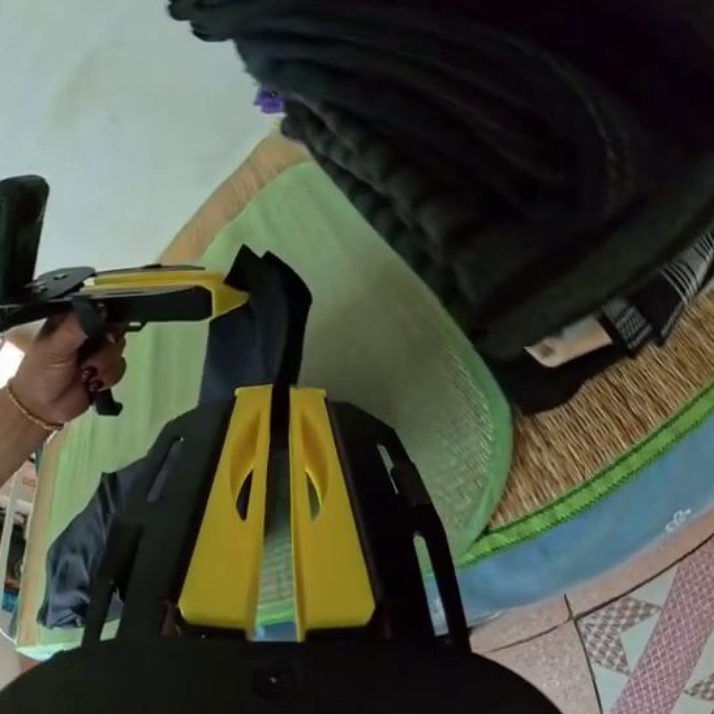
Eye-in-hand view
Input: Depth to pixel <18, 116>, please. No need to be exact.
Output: 21 inches
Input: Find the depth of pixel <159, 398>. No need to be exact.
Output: 23 inches
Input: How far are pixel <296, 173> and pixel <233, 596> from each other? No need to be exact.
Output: 29 inches
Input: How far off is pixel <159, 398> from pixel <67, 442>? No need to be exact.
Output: 25 inches
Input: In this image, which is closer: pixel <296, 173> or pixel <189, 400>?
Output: pixel <189, 400>
